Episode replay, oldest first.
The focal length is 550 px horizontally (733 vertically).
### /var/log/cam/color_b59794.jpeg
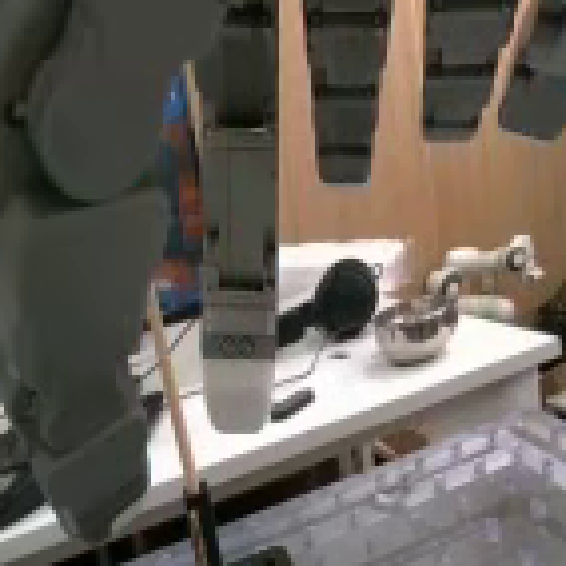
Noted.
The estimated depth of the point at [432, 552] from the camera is 23.4 centimeters.
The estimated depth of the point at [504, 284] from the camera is 296.6 centimeters.
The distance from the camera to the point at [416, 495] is 28.0 centimeters.
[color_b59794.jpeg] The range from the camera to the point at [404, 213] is 269.3 centimeters.
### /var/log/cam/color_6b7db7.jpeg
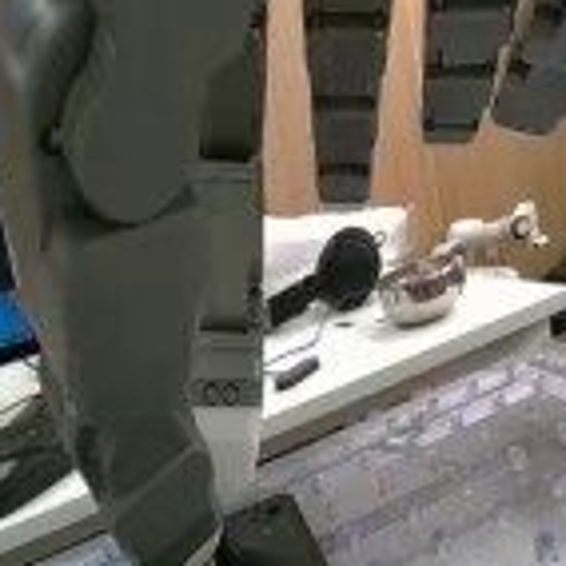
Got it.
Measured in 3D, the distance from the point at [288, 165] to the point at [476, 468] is 236.8 centimeters.
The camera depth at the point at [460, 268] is 73.2 centimeters.
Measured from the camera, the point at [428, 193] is 269.5 centimeters away.
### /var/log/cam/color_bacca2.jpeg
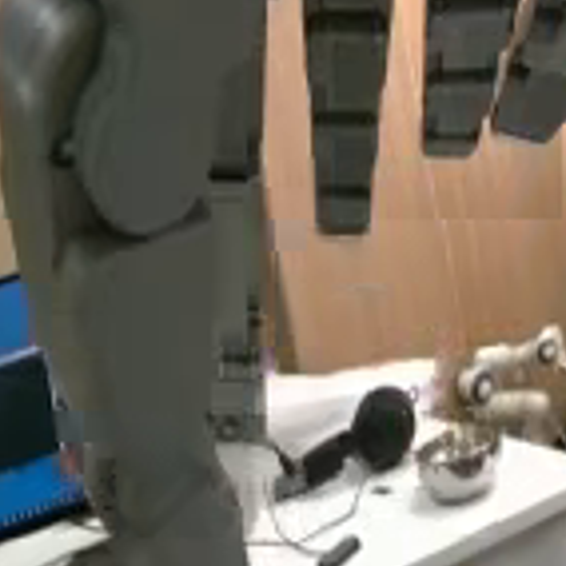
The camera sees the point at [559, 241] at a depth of 296.3 centimeters.
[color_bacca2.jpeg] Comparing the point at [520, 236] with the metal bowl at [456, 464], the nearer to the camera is the metal bowl at [456, 464].
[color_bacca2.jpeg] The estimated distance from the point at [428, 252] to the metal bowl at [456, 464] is 209.9 centimeters.
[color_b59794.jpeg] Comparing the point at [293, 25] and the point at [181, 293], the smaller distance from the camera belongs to the point at [181, 293].
